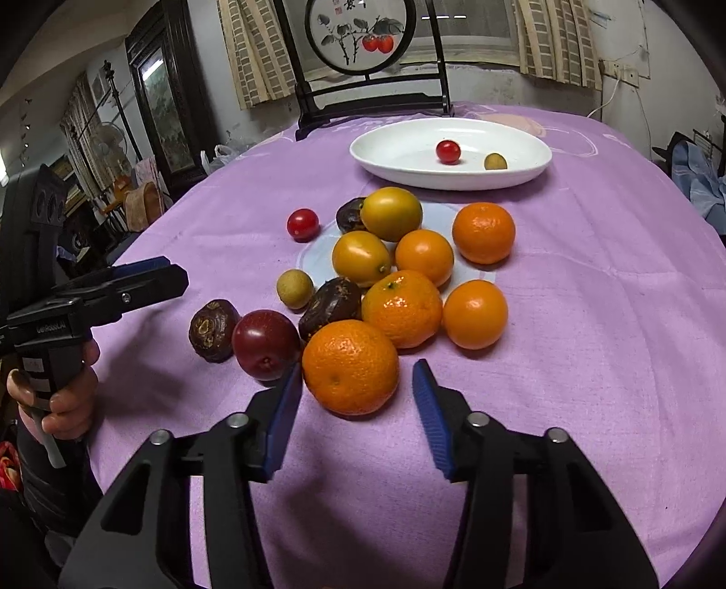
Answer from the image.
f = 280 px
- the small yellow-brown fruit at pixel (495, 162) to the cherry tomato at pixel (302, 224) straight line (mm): 205
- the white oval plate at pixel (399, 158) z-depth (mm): 340
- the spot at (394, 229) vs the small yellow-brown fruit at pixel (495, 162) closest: spot at (394, 229)
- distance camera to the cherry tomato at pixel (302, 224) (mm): 238
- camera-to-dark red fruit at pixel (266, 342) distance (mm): 133
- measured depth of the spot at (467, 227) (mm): 169
